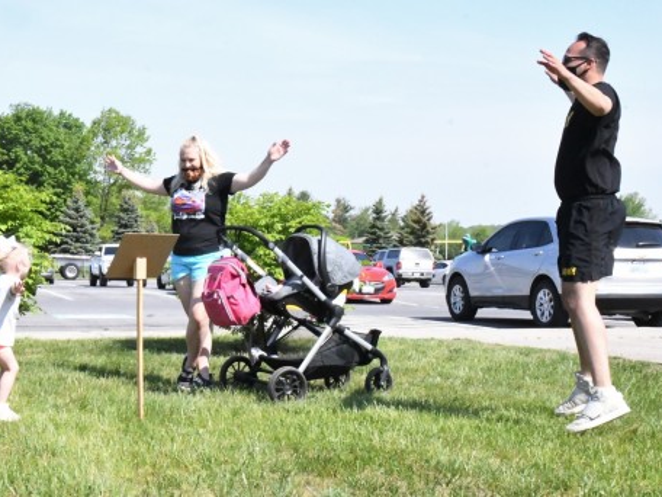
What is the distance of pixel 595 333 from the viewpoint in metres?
5.56

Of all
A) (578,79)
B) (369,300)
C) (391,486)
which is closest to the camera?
(391,486)

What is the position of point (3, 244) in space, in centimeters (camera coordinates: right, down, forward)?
(-195, -2, 607)

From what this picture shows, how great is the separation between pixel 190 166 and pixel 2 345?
191 cm

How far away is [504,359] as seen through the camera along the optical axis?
9207 millimetres

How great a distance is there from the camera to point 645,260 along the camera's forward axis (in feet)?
47.1

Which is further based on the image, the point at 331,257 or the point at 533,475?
the point at 331,257

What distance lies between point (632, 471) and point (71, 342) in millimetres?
7735

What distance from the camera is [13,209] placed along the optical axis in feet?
32.0

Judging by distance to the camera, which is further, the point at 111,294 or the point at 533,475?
the point at 111,294

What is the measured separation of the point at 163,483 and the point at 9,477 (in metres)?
0.64

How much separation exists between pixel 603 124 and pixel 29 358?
19.3ft

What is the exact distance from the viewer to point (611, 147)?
559 cm

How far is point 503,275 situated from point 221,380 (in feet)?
29.8

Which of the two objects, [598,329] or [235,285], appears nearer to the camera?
[598,329]

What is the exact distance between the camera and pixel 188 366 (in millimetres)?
7363

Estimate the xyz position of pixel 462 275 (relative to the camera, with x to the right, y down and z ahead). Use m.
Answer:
(2.16, 0.44, 16.91)

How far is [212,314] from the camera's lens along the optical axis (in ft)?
21.8

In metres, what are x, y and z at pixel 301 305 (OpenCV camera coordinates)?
(-0.21, 0.40, 7.10)

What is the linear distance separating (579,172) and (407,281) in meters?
38.2

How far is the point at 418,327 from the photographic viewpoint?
1452cm

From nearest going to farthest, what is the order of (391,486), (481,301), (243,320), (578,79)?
1. (391,486)
2. (578,79)
3. (243,320)
4. (481,301)

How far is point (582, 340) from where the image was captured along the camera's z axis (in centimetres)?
562
